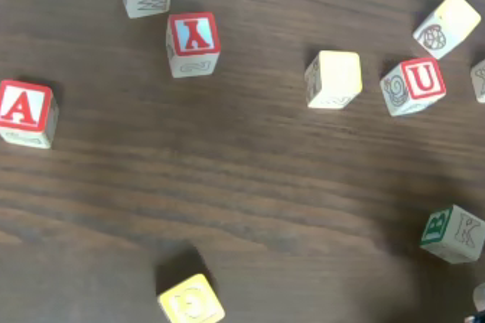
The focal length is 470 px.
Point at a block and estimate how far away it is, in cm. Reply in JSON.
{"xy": [189, 303], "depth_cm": 27.9}
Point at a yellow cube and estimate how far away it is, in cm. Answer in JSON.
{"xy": [334, 71], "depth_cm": 32.1}
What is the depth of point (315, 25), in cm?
36.0
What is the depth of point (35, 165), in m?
0.303
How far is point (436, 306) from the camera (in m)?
0.342
